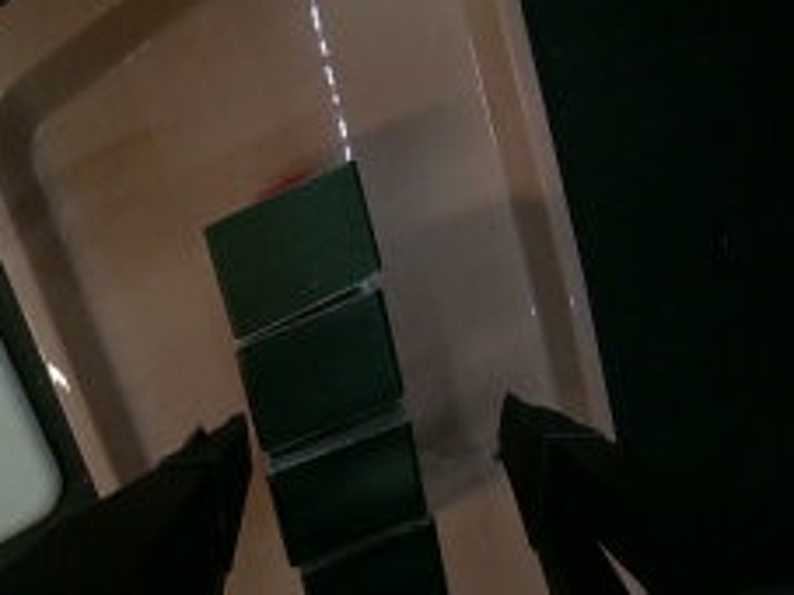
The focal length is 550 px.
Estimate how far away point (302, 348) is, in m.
0.127
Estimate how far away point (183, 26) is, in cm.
15.5
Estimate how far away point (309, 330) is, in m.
0.126
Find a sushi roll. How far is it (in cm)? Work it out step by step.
Position in the image: (327, 372)
Endpoints: (250, 401), (395, 347)
Size in the image = √((395 - 250)² + (401 - 347)²) = 155 px
True size ≈ 3.5 cm
Depth = focal length · true size / size in the image = 550 · 3.5 / 155 = 12.4 cm
